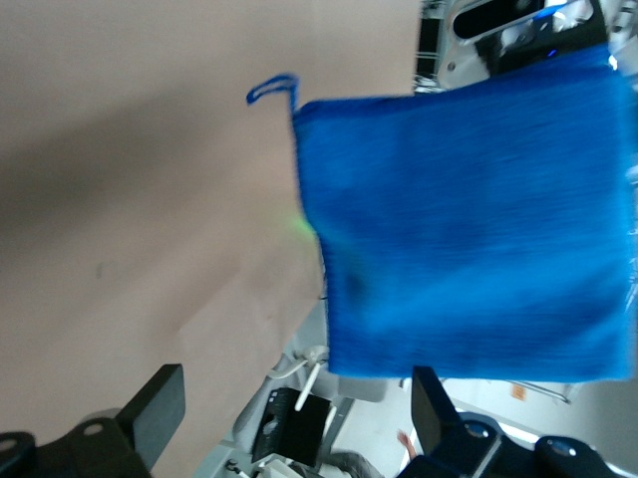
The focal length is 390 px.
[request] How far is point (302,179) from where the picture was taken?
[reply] Approximately 6 in.
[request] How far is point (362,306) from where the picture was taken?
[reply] Approximately 6 in.
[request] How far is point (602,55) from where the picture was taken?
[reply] Approximately 5 in.
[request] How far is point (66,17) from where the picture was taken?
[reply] Approximately 14 in.
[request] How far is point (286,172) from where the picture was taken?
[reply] Approximately 32 in.
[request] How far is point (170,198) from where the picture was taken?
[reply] Approximately 21 in.
